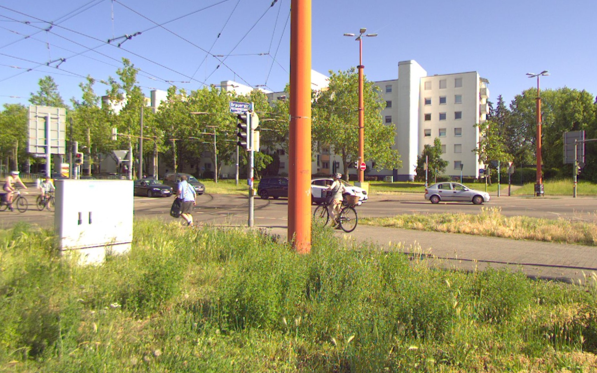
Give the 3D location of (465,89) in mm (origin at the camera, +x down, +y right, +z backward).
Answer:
(-16028, 28898, -67941)

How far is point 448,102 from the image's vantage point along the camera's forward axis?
2731 inches

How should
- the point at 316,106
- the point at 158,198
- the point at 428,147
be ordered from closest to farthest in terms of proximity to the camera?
1. the point at 158,198
2. the point at 316,106
3. the point at 428,147

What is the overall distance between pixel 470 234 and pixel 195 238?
701 cm

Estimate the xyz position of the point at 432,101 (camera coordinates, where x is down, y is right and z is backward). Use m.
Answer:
(-14.70, 24.06, -70.84)

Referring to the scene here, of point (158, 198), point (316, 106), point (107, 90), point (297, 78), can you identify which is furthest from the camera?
point (316, 106)

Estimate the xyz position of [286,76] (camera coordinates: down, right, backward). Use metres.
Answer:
(-2.00, -0.21, -7.60)

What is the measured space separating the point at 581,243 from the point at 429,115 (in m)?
65.8

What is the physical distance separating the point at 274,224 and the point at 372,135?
159ft

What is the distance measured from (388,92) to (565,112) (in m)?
32.7

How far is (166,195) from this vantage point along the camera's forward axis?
30.6m

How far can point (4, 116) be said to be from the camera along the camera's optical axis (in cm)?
6344

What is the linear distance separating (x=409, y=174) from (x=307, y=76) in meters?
64.7

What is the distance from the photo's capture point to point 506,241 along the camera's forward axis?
941 cm

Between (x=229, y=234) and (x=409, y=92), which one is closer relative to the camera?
(x=229, y=234)

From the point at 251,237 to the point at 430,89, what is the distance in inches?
2761

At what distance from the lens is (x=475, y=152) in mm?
68991

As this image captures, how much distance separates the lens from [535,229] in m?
10.3

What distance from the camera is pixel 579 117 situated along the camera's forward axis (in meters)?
61.1

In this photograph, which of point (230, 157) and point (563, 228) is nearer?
point (563, 228)

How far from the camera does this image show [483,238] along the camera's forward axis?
31.6 ft

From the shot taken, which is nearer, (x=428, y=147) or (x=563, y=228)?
(x=563, y=228)

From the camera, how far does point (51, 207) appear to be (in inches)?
270
